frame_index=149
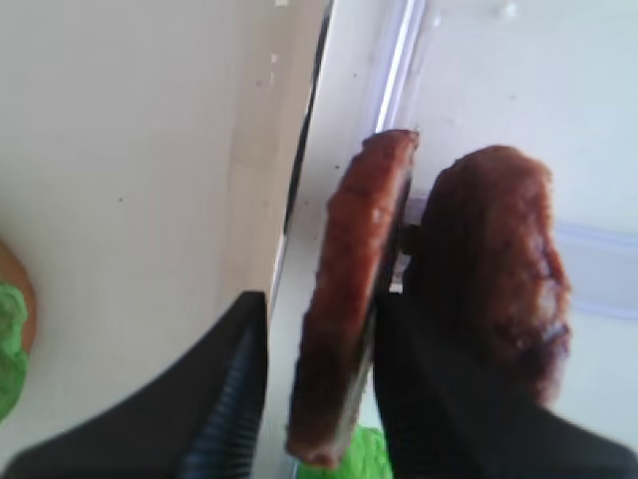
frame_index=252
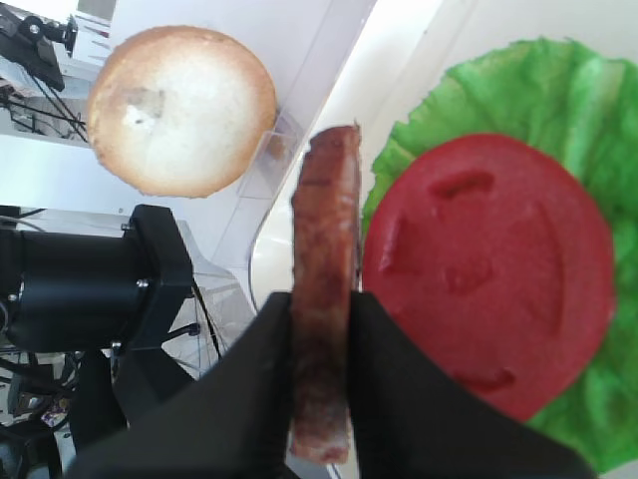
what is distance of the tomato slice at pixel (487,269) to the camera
Depth: 5.5 in.

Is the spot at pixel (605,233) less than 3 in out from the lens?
Nope.

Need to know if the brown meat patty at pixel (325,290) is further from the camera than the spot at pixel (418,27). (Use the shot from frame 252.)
Nope.

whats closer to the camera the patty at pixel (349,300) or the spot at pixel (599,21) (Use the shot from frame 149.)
It's the patty at pixel (349,300).

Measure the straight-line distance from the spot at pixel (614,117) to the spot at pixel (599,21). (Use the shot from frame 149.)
~1.3 in

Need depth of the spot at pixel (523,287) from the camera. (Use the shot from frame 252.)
5.1 in from the camera.

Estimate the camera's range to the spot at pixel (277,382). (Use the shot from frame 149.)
Its depth is about 8.2 in.

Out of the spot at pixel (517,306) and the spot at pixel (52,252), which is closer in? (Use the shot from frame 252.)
Pretty sure it's the spot at pixel (517,306).

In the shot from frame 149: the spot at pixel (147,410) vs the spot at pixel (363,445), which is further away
It's the spot at pixel (363,445).

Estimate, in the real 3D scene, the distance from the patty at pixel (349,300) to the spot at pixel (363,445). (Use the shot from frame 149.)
About 4.6 in.

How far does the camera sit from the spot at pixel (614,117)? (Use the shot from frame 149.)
About 6.6 in from the camera.

